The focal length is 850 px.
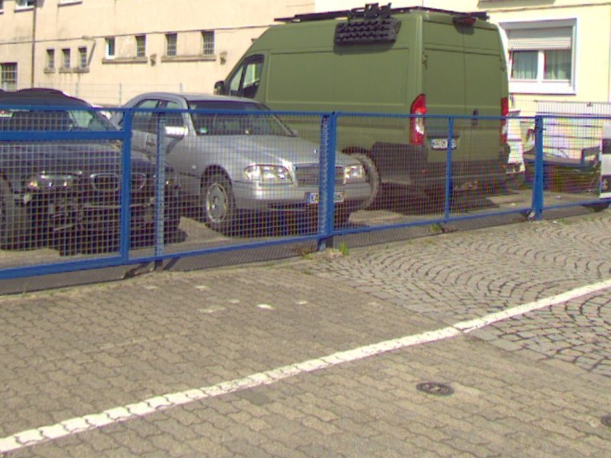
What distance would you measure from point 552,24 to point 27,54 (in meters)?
26.5

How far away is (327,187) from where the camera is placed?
798cm

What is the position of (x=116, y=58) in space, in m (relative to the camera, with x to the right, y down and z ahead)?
(-7.86, -6.75, 34.08)

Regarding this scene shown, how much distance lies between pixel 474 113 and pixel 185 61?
21.4 m

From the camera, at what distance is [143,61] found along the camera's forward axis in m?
32.9

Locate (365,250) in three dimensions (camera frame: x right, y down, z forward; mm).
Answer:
(544, 182, 8236)

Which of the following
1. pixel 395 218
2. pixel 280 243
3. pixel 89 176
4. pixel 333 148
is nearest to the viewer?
pixel 89 176

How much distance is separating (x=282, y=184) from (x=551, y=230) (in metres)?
3.36

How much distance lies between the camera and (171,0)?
31422 mm

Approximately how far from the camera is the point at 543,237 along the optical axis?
9.40m

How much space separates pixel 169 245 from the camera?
780 centimetres

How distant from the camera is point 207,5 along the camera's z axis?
3004cm

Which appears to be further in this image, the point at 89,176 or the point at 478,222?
the point at 478,222

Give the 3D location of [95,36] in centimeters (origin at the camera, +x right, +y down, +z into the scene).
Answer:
(-906, -789, 3510)

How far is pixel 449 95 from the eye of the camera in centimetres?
1087

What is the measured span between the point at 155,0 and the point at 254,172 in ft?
87.1

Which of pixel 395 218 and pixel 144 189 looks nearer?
pixel 144 189

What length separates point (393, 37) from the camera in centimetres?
1069

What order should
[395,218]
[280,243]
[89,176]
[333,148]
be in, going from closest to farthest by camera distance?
[89,176] → [280,243] → [333,148] → [395,218]

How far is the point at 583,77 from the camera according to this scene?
20957mm

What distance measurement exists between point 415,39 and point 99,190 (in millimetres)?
4945

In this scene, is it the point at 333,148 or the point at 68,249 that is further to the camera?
the point at 333,148

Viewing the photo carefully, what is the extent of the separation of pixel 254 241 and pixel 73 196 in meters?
2.64
